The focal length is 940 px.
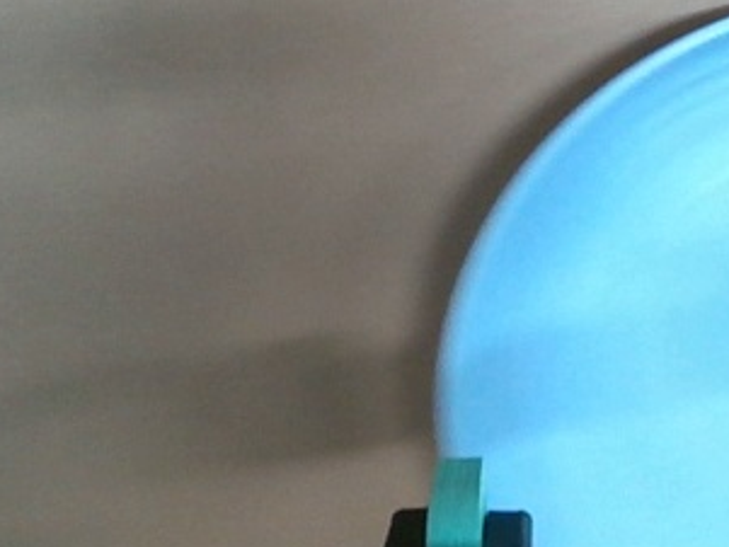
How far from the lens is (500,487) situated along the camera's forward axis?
0.244 m

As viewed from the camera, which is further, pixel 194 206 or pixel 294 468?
pixel 294 468

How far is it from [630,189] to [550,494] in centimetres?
8.5

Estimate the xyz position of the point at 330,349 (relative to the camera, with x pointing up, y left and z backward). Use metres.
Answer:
(-0.020, 0.008, -0.250)

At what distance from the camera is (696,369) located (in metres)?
0.238

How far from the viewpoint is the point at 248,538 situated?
0.272 metres

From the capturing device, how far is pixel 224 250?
24.4 centimetres

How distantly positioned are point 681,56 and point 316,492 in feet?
0.497

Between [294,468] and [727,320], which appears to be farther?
[294,468]

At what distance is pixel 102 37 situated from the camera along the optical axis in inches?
9.00

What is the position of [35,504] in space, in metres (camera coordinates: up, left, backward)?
(-0.062, 0.087, -0.273)

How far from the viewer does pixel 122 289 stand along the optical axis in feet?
0.819

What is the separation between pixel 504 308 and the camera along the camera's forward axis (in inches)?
8.96

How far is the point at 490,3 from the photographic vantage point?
0.217 metres

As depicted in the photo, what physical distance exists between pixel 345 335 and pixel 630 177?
84 millimetres

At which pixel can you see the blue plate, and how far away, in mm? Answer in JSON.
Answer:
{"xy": [715, 359], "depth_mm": 236}

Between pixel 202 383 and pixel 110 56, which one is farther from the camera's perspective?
pixel 202 383

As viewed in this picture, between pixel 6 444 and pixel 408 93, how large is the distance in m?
0.142
